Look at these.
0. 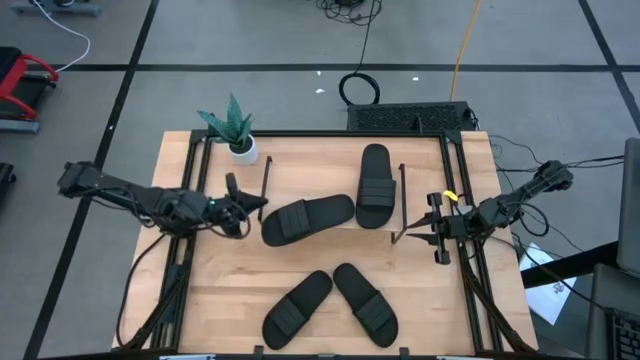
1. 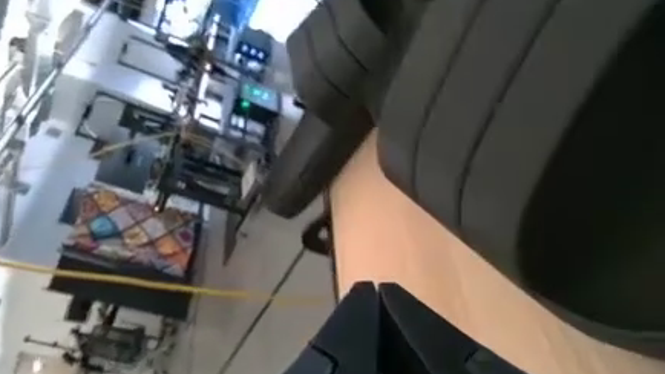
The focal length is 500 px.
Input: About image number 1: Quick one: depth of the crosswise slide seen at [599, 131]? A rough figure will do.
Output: 130 millimeters
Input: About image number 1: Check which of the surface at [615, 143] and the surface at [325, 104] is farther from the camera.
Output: the surface at [325, 104]
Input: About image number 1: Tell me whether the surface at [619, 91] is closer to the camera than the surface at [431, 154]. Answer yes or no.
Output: yes
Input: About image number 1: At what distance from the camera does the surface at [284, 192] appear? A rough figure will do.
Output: 432 millimeters
